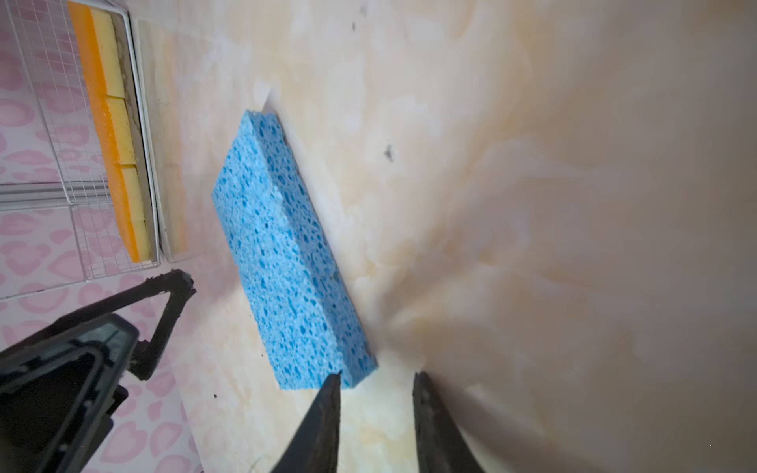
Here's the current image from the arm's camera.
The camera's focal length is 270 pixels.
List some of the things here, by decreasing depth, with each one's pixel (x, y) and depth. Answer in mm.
- yellow orange sponge: [94, 28]; 249 mm
- blue sponge: [310, 328]; 114 mm

